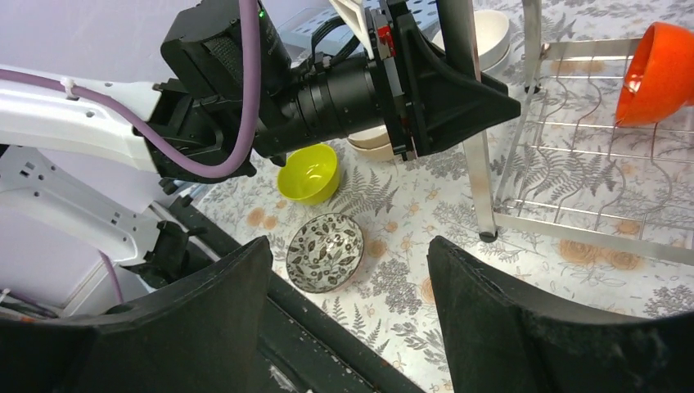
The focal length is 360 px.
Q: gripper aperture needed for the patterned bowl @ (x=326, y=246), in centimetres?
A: About 11.8 centimetres across.
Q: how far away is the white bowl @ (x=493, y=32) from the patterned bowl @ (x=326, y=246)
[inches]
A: The distance is about 16.3 inches.
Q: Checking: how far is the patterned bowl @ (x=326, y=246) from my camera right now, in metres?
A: Close to 0.536 metres.
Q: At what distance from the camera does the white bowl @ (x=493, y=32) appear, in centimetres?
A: It's about 53.9 centimetres away.
